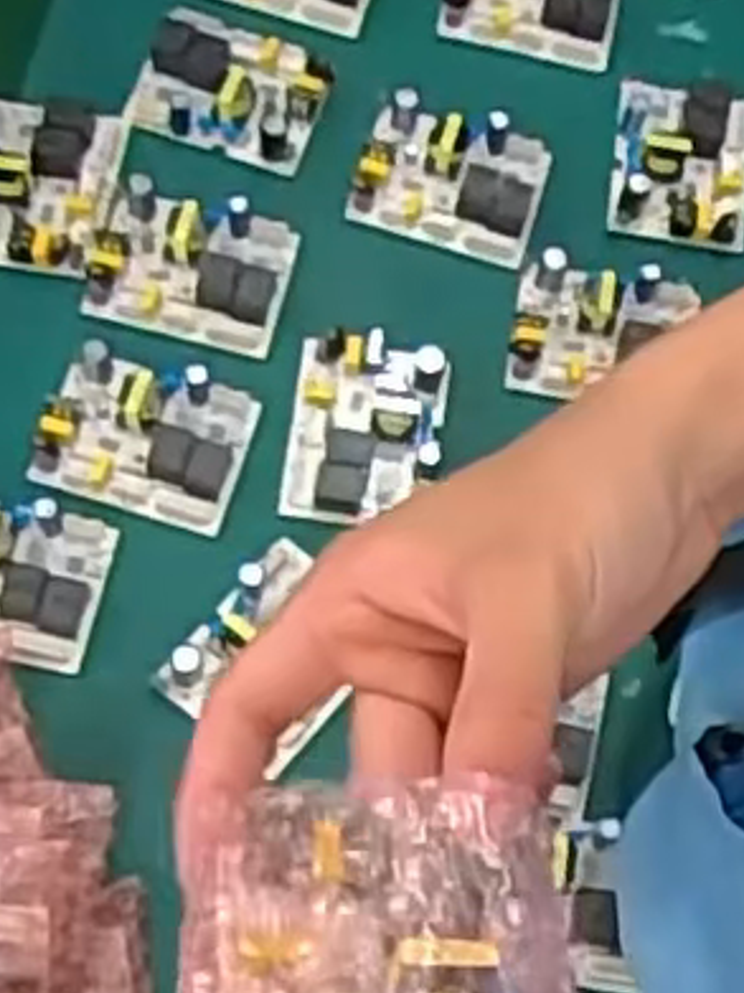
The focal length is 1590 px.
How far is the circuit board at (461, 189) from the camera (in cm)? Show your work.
Opposite edges: (361, 149), (542, 201)
Real size ~ 8.4 cm
Size in pixels = sqrt((542 - 361)**2 + (201 - 149)**2) = 188 px
Depth = focal length * real size / size in pixels = 1590 * 8.4 / 188 = 71.0 cm
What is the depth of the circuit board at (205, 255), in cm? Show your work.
Opposite edges: (94, 239), (288, 291)
Real size ~ 8.5 cm
Size in pixels = sqrt((288 - 94)**2 + (291 - 239)**2) = 201 px
Depth = focal length * real size / size in pixels = 1590 * 8.5 / 201 = 67.2 cm
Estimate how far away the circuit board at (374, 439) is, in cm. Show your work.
Opposite edges: (358, 330), (358, 523)
Real size ~ 8.0 cm
Size in pixels = 523 - 330 = 193 px
Depth = focal length * real size / size in pixels = 1590 * 8.0 / 193 = 65.9 cm
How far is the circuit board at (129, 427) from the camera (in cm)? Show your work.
Opposite edges: (45, 401), (244, 465)
Real size ~ 8.6 cm
Size in pixels = sqrt((244 - 45)**2 + (465 - 401)**2) = 209 px
Depth = focal length * real size / size in pixels = 1590 * 8.6 / 209 = 65.4 cm
